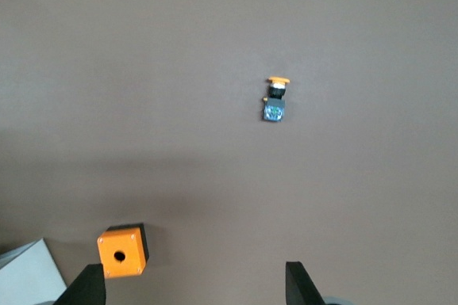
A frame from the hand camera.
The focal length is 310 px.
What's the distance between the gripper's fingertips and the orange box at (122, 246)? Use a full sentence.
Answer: The orange box at (122, 246) is located 44.3 cm from the end effector's fingertips.
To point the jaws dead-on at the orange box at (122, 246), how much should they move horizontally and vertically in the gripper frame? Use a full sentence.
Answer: The alignment correction needed for the orange box at (122, 246) in the end effector's frame is 15.6 cm left and 15.2 cm down.
